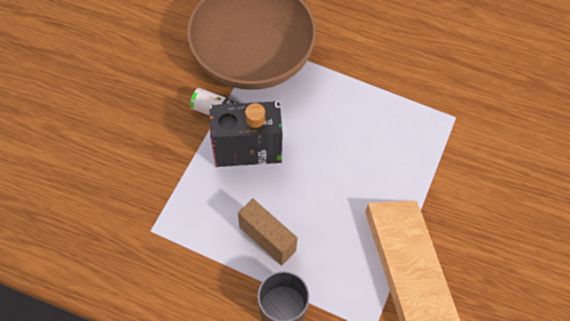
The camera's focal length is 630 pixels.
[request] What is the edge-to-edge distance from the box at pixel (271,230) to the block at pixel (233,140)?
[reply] 6 centimeters
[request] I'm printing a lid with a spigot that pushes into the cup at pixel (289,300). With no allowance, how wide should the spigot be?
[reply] 5 centimeters
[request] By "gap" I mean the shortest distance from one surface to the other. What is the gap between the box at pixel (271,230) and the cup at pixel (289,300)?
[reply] 2 centimeters
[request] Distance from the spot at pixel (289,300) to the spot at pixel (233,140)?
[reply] 17 centimeters
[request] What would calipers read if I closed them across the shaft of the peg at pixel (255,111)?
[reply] 2 centimeters
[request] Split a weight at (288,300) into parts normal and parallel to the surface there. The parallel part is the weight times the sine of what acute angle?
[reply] 0 degrees
